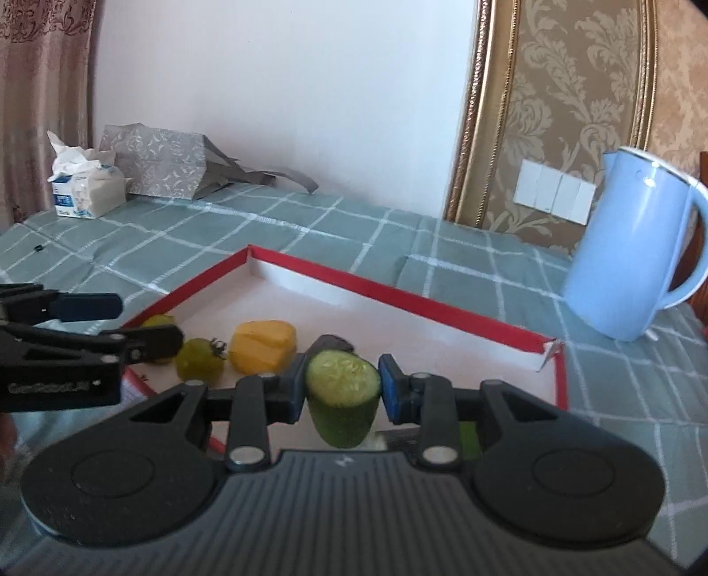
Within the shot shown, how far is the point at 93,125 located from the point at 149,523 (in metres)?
1.390

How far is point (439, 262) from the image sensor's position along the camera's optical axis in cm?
42.0

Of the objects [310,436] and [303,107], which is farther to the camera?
[303,107]

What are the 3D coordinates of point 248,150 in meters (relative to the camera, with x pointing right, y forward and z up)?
(-0.245, 0.778, 0.334)

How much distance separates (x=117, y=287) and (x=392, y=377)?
32.4 cm

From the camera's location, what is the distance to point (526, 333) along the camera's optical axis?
0.250 meters

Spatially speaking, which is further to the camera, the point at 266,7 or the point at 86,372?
the point at 266,7

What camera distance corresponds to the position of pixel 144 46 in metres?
0.690

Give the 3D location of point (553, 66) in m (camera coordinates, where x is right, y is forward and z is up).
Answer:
(0.393, 0.425, 0.402)

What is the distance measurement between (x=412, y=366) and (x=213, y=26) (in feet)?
3.032

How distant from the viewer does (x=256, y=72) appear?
67.2 cm

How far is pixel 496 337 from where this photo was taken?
0.261 meters

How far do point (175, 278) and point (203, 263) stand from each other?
0.042 meters

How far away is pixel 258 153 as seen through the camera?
77.5 cm

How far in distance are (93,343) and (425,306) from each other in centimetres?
24.7

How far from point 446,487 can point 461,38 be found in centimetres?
75.4

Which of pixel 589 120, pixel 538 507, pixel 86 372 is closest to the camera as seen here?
pixel 538 507

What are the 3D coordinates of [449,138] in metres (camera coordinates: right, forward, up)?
(0.225, 0.636, 0.304)

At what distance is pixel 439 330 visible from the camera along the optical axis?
278mm

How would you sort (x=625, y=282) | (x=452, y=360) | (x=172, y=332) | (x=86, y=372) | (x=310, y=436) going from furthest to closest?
(x=625, y=282), (x=452, y=360), (x=310, y=436), (x=172, y=332), (x=86, y=372)

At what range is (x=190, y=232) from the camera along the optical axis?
424 mm

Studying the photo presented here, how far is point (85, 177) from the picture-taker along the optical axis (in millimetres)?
405
